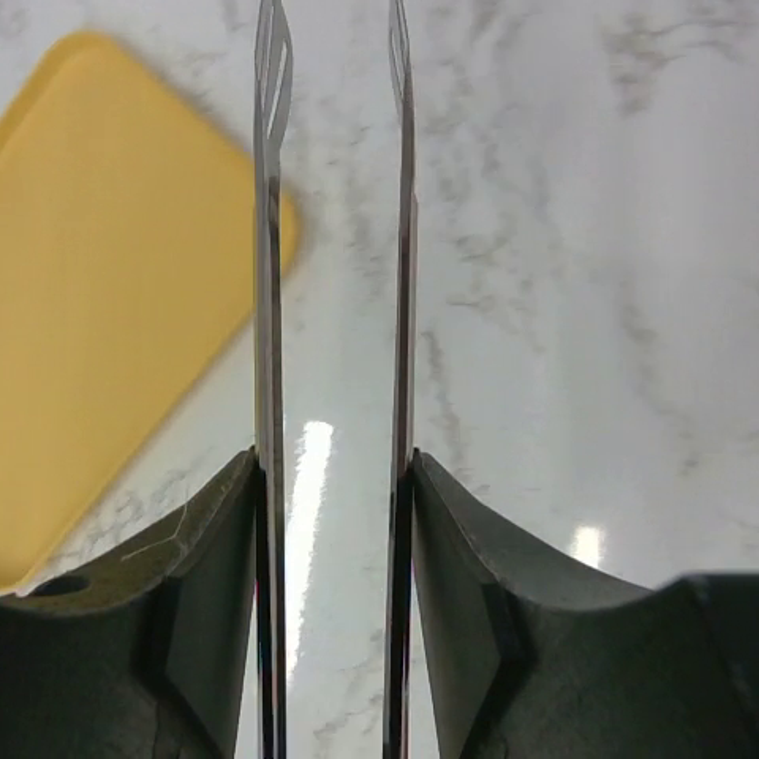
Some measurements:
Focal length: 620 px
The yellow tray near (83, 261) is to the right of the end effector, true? no
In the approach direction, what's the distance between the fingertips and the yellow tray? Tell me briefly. Roughly 8.9 in.
